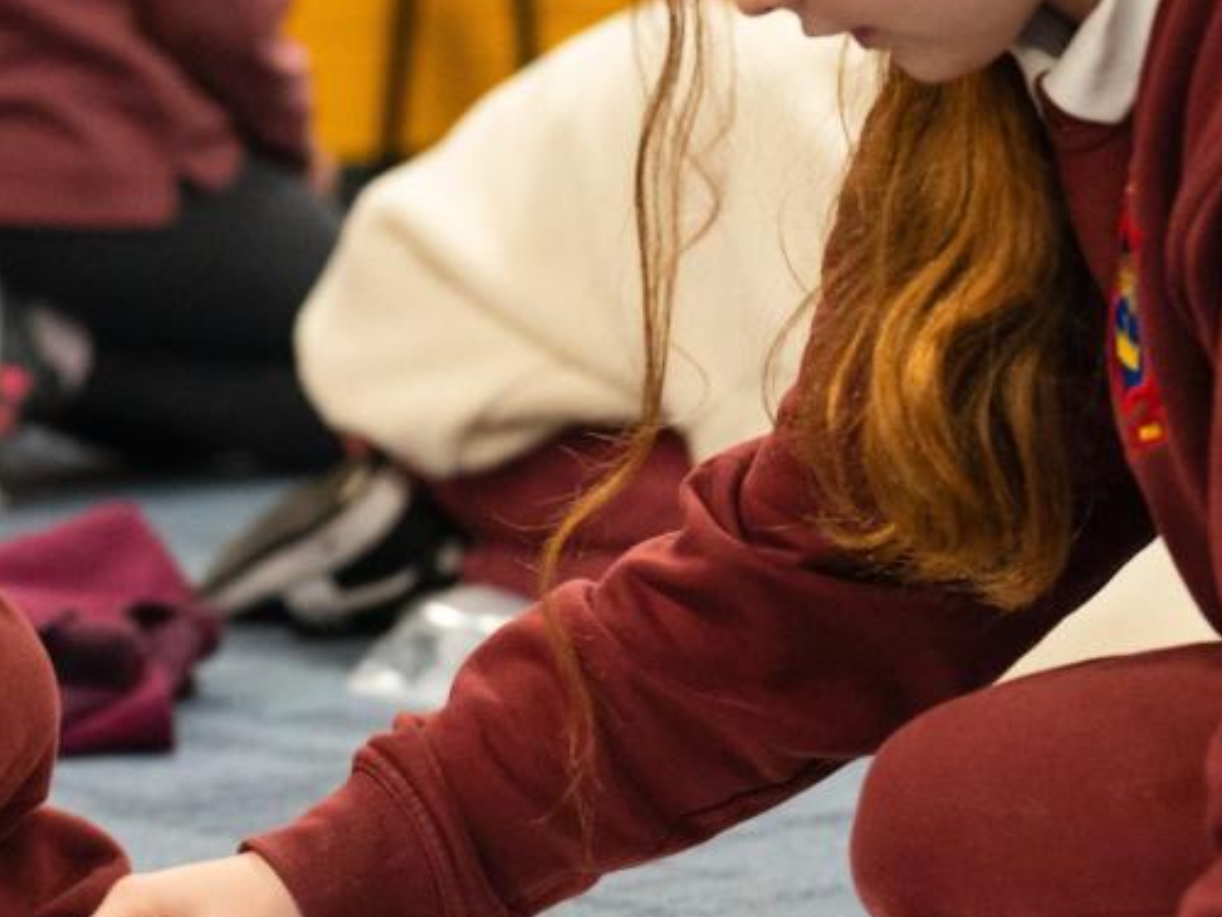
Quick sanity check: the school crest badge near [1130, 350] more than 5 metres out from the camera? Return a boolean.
false
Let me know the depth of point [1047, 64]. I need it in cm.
230.3 centimetres
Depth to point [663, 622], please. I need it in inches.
97.2 inches
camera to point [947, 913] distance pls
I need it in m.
2.357 metres
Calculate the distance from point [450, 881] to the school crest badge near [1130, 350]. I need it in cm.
37.1 centimetres
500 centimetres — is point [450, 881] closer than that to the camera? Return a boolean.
true
